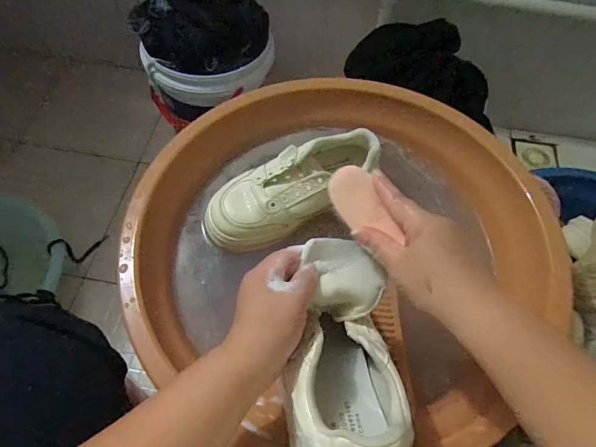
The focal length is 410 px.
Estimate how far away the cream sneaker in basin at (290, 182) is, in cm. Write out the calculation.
Edges: (205, 238), (378, 138)
True size ≈ 25.5 cm
Size in pixels = √((378 - 205)² + (238 - 138)²) = 200 px
Depth = focal length · true size / size in pixels = 410 · 25.5 / 200 = 52.3 cm
